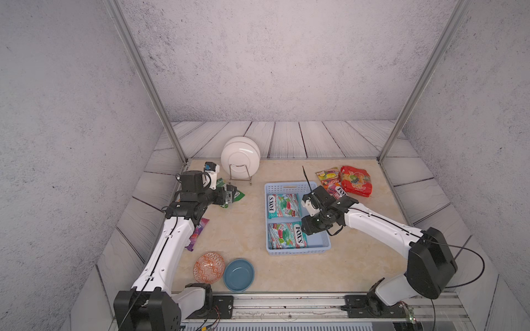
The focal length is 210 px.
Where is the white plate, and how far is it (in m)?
(241, 155), 1.034 m
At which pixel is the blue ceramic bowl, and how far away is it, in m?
(239, 275), 0.813 m
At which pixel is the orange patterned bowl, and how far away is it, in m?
(209, 267), 0.833 m
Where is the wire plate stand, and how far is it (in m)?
(250, 179), 1.108 m
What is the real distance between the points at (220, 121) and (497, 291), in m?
1.222
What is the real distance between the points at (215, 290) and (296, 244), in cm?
35.6
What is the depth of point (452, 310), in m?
0.741
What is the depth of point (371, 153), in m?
1.252
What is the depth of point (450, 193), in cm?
79.5
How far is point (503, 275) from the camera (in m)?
0.616
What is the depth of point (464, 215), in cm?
74.4
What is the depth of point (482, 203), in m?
0.671
